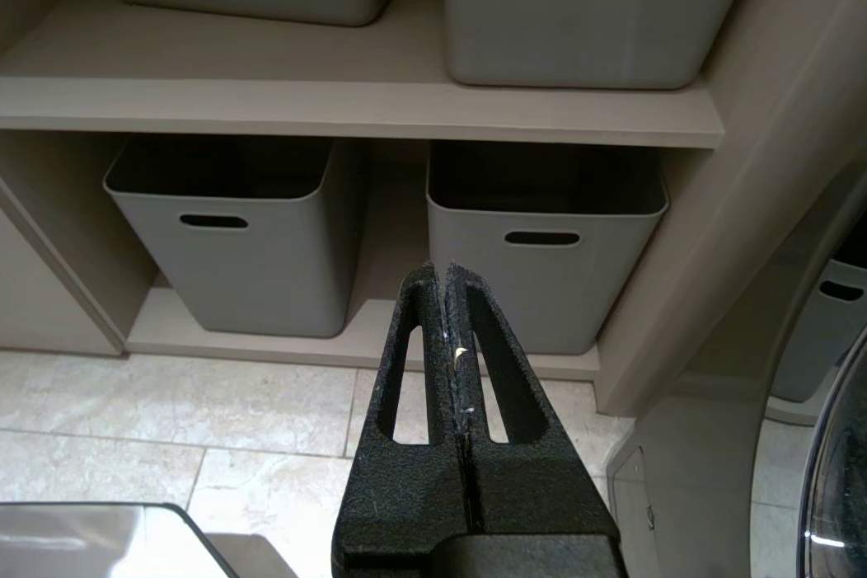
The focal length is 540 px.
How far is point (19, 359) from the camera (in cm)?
84.9
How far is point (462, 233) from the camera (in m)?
0.581
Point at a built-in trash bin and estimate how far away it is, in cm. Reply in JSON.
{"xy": [584, 221], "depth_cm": 54.7}
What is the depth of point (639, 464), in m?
0.596
